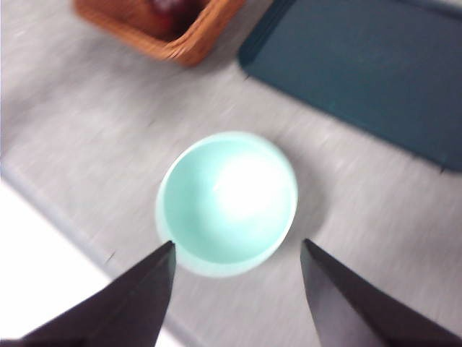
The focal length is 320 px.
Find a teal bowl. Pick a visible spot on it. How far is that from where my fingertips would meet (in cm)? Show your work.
Where the fingertips would meet: at (239, 250), depth ≈ 12.3 cm
Teal bowl: at (228, 194), depth ≈ 33.3 cm
Ahead = object depth − fingertip depth = 33.3 − 12.3 = 21.0 cm
Right of the fingertips ≈ -1.0 cm
Down from the fingertips ≈ -0.7 cm
Straight-line distance = √(ahead² + right² + down²) = √(21.0² + (-1.0)² + (-0.7)²) = 21.0 cm
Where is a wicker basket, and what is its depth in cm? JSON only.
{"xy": [201, 32], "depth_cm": 32.9}
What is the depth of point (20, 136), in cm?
43.1
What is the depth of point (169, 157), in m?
0.36
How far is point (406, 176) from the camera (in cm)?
29.3
